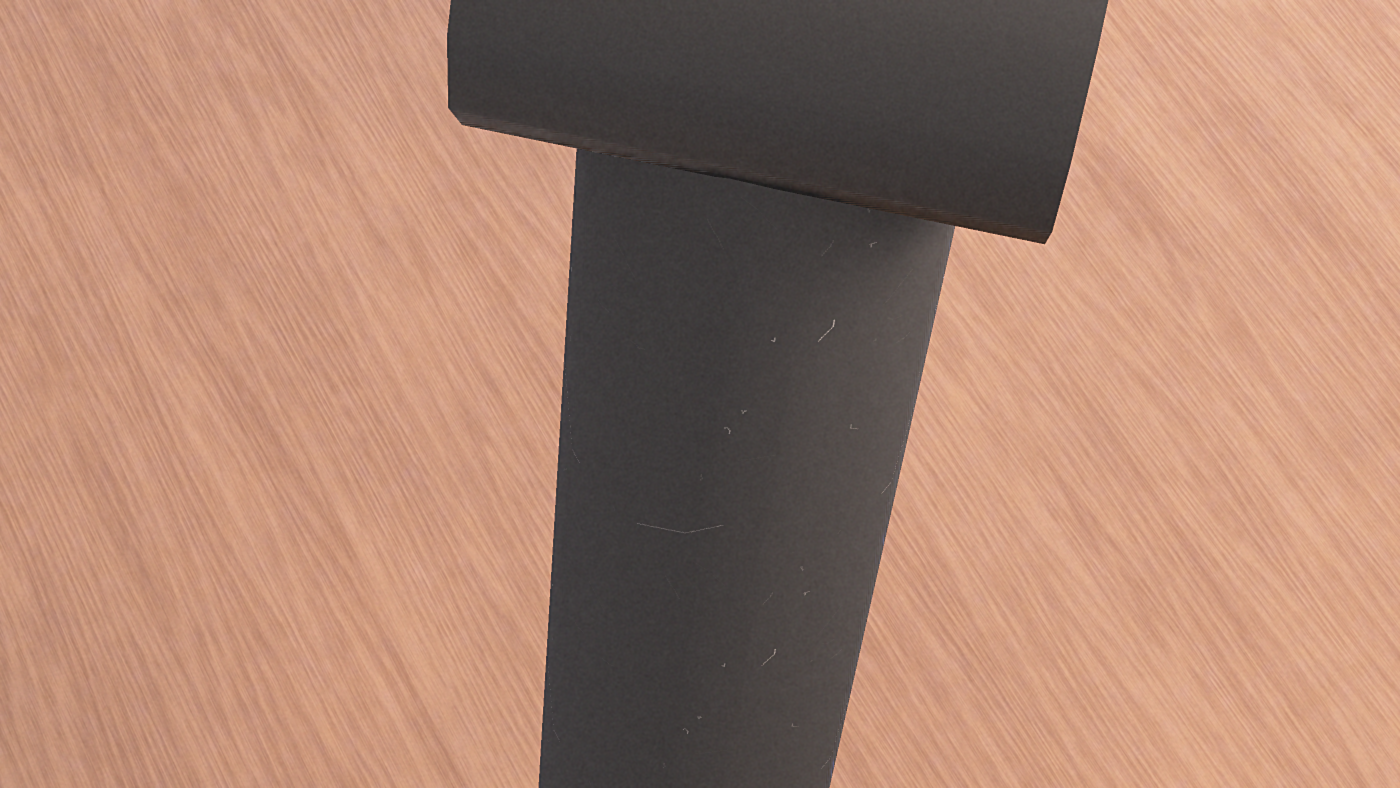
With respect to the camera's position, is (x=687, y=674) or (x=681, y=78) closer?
(x=681, y=78)

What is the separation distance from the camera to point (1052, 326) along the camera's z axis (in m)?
1.50

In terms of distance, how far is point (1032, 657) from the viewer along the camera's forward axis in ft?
4.54

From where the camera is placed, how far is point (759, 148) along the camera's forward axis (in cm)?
62.9

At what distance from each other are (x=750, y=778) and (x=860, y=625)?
56 mm

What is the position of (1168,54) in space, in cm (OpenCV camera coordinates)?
(21.8, -15.8, 162.8)

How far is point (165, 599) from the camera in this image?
1360 mm

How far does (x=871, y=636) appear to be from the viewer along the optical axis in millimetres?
1383

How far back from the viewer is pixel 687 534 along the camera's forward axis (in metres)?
0.77

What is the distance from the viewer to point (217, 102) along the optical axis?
5.068 ft

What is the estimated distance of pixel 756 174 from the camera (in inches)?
25.23

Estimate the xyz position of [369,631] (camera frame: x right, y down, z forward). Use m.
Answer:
(-0.128, 0.092, 1.360)

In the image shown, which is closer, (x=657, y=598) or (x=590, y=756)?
(x=657, y=598)

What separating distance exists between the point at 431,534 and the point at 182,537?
9.8 centimetres

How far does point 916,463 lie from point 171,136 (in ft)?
1.18

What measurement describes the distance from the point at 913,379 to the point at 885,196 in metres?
0.12

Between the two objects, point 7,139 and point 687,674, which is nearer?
point 687,674

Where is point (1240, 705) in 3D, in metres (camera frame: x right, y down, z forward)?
(0.212, 0.122, 1.378)

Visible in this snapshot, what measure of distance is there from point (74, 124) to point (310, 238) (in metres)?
0.12

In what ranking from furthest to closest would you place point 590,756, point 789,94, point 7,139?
point 7,139 → point 590,756 → point 789,94

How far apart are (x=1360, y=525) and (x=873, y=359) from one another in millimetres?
766

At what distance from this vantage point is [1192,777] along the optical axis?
4.437ft

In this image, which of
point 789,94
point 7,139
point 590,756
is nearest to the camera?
point 789,94
